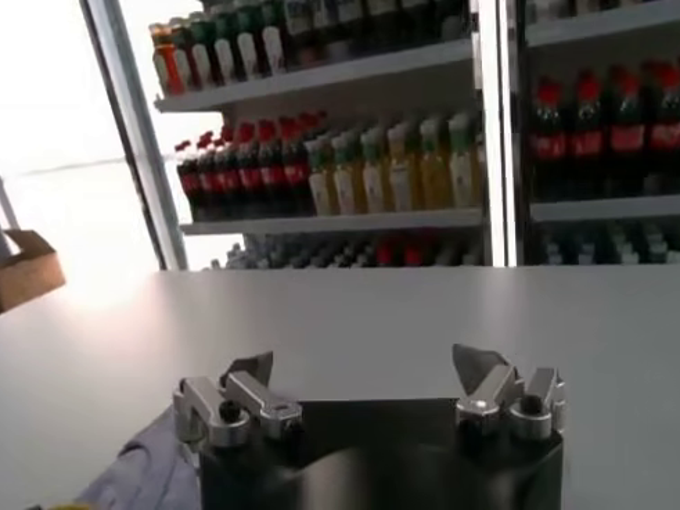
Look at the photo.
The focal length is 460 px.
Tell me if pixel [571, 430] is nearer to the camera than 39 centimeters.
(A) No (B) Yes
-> (B) Yes
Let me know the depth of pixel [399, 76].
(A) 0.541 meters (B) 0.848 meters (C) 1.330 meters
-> (C) 1.330 meters
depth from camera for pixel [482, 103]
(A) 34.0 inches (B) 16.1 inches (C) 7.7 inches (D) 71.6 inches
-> (A) 34.0 inches
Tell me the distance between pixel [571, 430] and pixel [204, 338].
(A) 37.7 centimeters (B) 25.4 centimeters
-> (A) 37.7 centimeters
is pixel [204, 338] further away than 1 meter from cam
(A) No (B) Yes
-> (A) No
